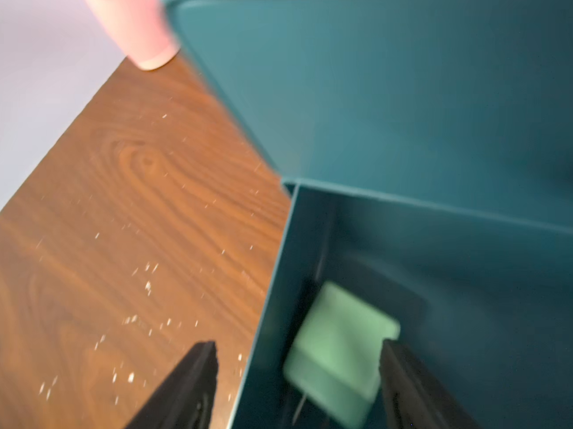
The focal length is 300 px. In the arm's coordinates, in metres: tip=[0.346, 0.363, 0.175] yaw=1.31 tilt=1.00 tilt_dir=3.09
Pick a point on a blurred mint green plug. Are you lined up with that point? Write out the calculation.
Blurred mint green plug: at (342, 360)
Going straight down, the gripper lands at: (323, 364)
Gap right in the picture ≈ 0.009 m
Gap up in the picture ≈ 0.001 m
Picture right, in the arm's axes = (cos(yaw), sin(yaw)) = (cos(1.31), sin(1.31)) = (0.258, 0.966)
Picture up, in the arm's axes = (-sin(yaw), cos(yaw)) = (-0.966, 0.258)
Move = gap right * picture right + gap up * picture up = 0.009 * (0.258, 0.966) + 0.001 * (-0.966, 0.258) = (0.001, 0.009) m
Target = tip + move = (0.346, 0.363) + (0.001, 0.009) = (0.347, 0.372) m
Distance to move = sqrt(0.001^2 + 0.009^2) = 0.009 m
Lined up (within 0.02 m)? 0.009 < 0.02, so yes
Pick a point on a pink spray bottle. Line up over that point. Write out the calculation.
Pink spray bottle: at (119, 2)
Going straight down, the gripper lands at: (323, 364)
Gap right in the picture ≈ -0.240 m
Gap up in the picture ≈ 0.373 m
Picture right, in the arm's axes = (cos(yaw), sin(yaw)) = (cos(1.31), sin(1.31)) = (0.258, 0.966)
Picture up, in the arm's axes = (-sin(yaw), cos(yaw)) = (-0.966, 0.258)
Move = gap right * picture right + gap up * picture up = -0.240 * (0.258, 0.966) + 0.373 * (-0.966, 0.258) = (-0.422, -0.136) m
Target = tip + move = (0.346, 0.363) + (-0.422, -0.136) = (-0.076, 0.227) m
Distance to move = sqrt((-0.422)^2 + (-0.136)^2) = 0.443 m
Lined up before the move (within 0.02 m)? 0.443 >= 0.02, so no
